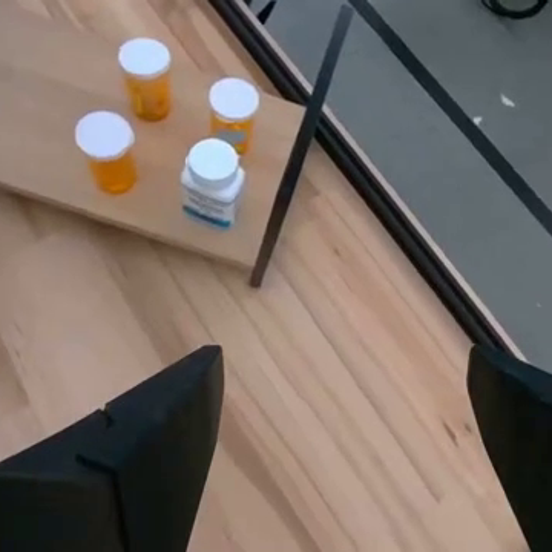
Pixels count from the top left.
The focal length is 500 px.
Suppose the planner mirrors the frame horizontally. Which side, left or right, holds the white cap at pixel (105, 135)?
Right
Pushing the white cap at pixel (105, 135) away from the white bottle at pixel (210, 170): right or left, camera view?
Left
